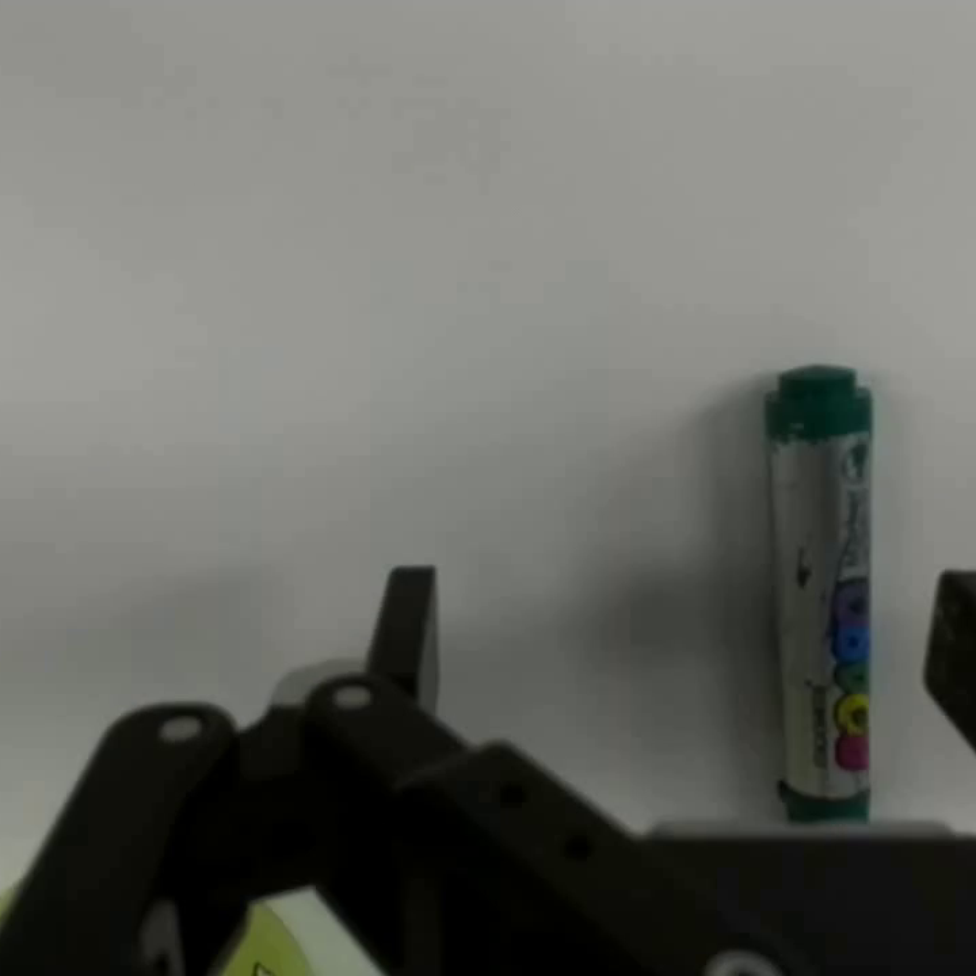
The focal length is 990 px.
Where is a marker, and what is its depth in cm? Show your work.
Position in the image: (816, 404)
Endpoints: (776, 593), (869, 593)
Apparent size = 869 - 776 = 93 px
Real size: about 1.7 cm
Depth = focal length * real size / apparent size = 990 * 1.7 / 93 = 18.1 cm
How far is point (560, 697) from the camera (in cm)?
20.8
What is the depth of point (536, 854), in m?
0.085
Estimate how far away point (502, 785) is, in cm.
9.4
